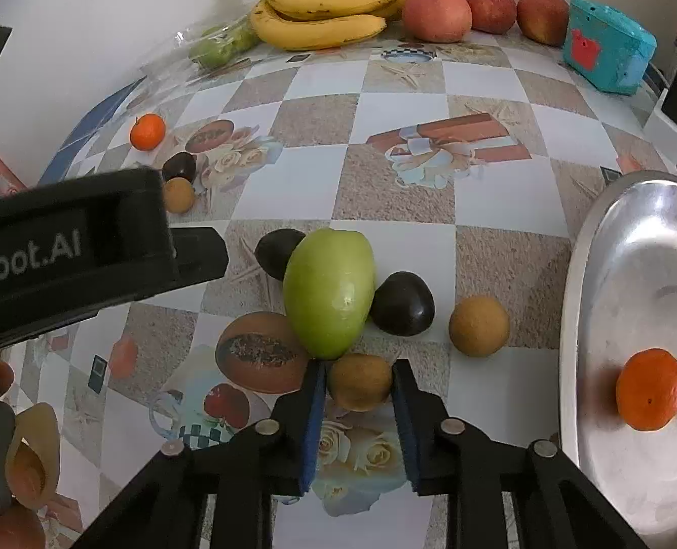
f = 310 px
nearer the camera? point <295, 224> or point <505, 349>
point <505, 349>

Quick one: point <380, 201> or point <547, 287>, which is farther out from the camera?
point <380, 201>

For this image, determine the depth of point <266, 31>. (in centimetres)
27.0

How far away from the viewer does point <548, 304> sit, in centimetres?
12.2

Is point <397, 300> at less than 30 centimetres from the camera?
Yes

